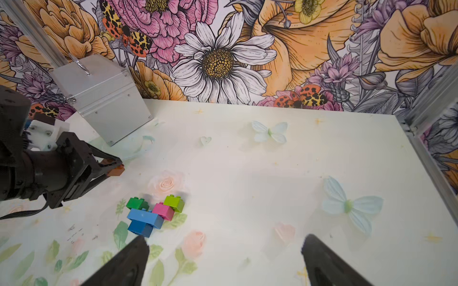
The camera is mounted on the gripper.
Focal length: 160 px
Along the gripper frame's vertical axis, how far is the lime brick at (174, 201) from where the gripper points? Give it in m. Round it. For the arm to point straight at the lime brick at (174, 201), its up/down shift in the gripper's frame is 0.15 metres down.
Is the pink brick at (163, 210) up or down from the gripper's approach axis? In the gripper's own frame, pointing straight at the pink brick at (163, 210) requires the gripper to move down.
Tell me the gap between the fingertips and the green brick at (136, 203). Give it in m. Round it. I'd put it at 0.31 metres.
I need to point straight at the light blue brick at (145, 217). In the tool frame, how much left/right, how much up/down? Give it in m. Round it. Move the gripper 0.16 metres to the left and 0.17 metres down.
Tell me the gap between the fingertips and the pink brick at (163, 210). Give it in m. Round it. I'd put it at 0.27 metres.
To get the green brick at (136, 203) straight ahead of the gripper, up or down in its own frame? For pointing at the green brick at (136, 203), the required vertical shift in the gripper's frame is down.
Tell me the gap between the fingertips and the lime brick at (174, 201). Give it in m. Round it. I'd put it at 0.26 metres.
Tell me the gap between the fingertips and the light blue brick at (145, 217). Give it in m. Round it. I'd put it at 0.28 metres.
